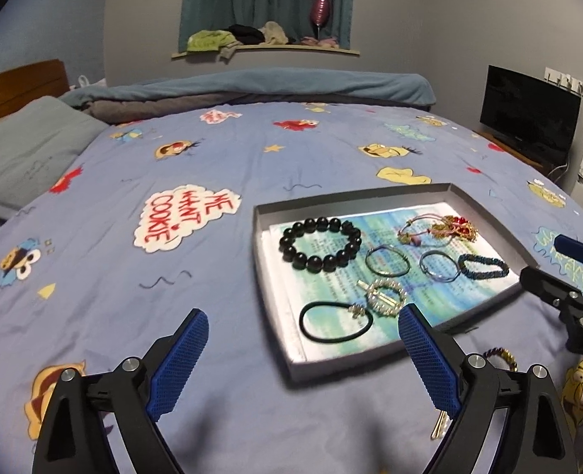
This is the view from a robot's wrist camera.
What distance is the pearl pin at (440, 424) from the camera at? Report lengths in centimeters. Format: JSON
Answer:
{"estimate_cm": 11.9}
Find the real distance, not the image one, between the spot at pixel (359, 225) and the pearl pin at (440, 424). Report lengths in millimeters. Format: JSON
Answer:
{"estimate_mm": 238}
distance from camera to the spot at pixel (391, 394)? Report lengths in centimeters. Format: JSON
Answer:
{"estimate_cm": 14.8}
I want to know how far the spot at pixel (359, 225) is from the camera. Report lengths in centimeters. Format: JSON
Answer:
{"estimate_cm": 30.6}
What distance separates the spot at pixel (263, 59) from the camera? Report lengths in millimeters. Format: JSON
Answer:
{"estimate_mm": 1769}
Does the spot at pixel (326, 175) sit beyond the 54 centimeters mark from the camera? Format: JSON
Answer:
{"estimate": false}
